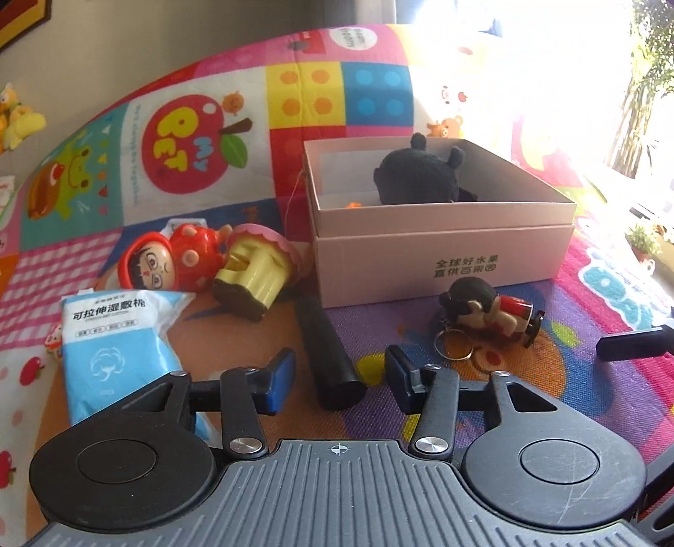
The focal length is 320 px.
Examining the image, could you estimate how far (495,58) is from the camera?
0.394 m

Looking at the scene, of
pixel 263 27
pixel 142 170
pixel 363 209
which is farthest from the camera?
pixel 263 27

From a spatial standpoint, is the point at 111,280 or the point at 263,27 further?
the point at 263,27

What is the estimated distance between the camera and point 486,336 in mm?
178

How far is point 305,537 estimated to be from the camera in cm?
3.7

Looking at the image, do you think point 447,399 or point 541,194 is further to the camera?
point 541,194

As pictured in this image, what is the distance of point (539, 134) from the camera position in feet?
1.487

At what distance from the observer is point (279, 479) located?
50 mm

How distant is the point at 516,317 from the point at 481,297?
0.024 meters

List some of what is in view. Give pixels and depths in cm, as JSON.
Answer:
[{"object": "pink box", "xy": [442, 261], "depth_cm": 19.2}, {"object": "play mat", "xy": [548, 379], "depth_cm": 14.7}]

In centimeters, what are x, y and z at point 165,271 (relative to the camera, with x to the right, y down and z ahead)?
(-11.8, -0.4, 19.5)

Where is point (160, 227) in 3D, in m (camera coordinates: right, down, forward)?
(-0.202, -0.057, 0.318)

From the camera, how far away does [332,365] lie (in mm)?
146

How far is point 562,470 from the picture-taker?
0.044 metres

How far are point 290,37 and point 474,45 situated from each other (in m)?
0.306

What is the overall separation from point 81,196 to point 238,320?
31.8 centimetres

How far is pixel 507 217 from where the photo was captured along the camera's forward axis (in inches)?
7.11

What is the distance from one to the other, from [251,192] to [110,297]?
0.820 ft
